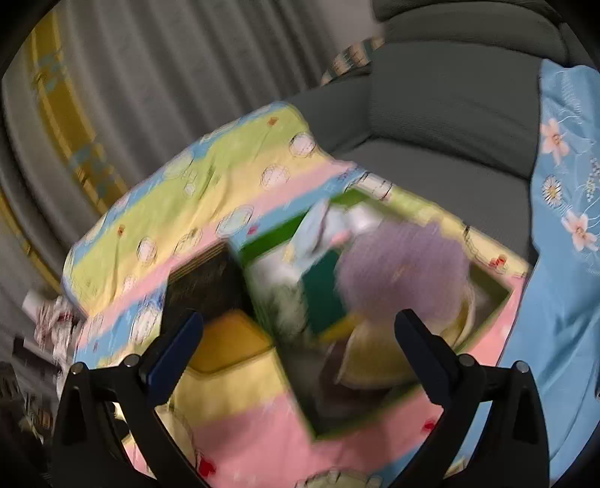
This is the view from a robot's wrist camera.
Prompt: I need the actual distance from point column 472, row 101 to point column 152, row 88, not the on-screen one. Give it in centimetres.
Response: 116.0cm

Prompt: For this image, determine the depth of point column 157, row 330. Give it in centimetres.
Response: 36.2cm

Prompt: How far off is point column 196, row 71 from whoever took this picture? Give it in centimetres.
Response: 74.3cm

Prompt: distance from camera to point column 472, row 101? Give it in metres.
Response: 0.345m

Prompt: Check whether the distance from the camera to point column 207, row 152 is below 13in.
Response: Nope

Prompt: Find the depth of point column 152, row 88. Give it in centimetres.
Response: 67.5cm

